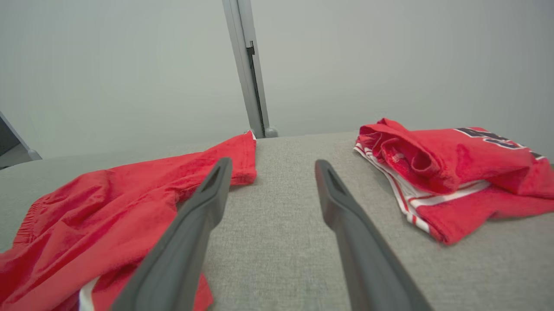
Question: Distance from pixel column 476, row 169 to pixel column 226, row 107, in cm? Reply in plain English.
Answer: Straight line: 60.2cm.

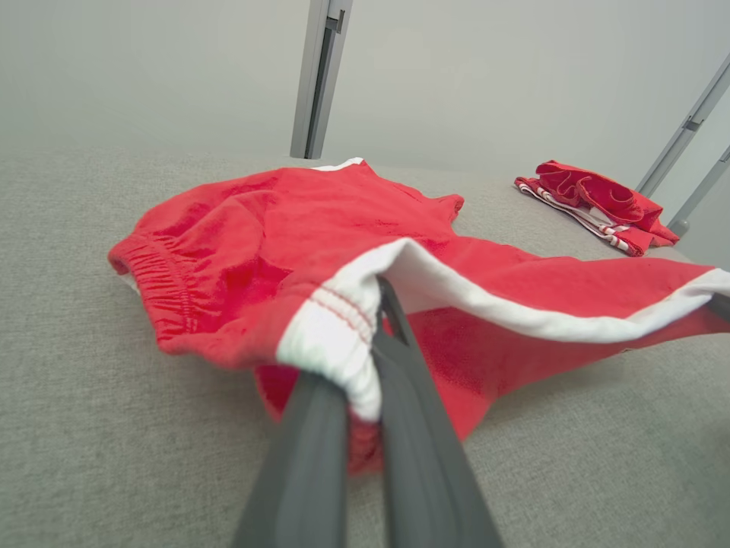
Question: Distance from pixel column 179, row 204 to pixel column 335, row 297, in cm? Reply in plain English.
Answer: Straight line: 19.2cm.

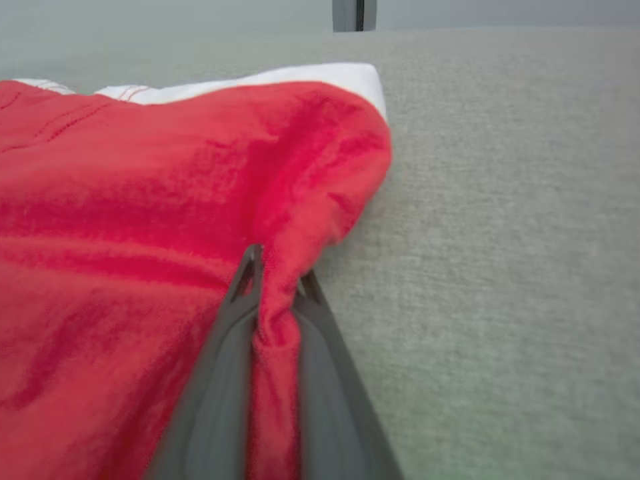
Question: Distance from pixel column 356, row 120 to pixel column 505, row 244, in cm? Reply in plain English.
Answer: Straight line: 6.4cm.

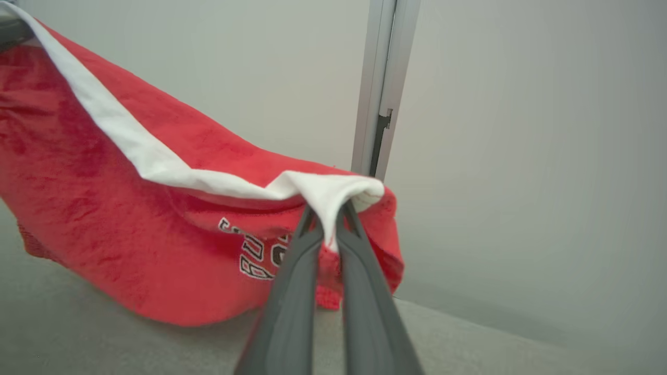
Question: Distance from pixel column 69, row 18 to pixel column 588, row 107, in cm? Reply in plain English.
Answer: Straight line: 104.7cm.

